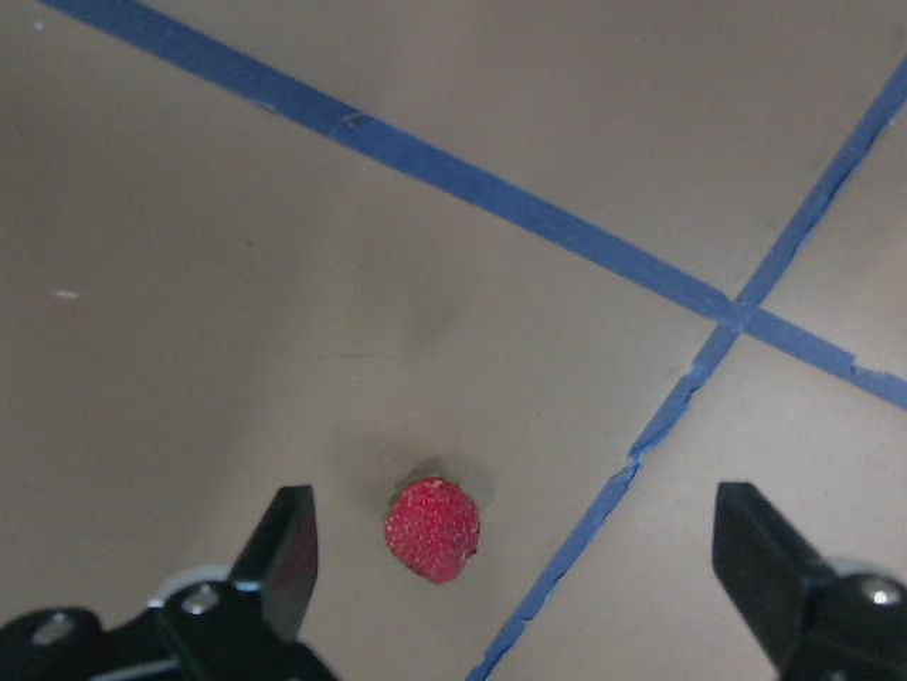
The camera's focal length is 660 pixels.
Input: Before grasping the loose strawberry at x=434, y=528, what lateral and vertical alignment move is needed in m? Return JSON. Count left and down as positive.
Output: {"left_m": 0.022, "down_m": 0.031}
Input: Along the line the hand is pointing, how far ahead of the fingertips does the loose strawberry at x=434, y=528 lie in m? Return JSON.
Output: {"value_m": 0.044}
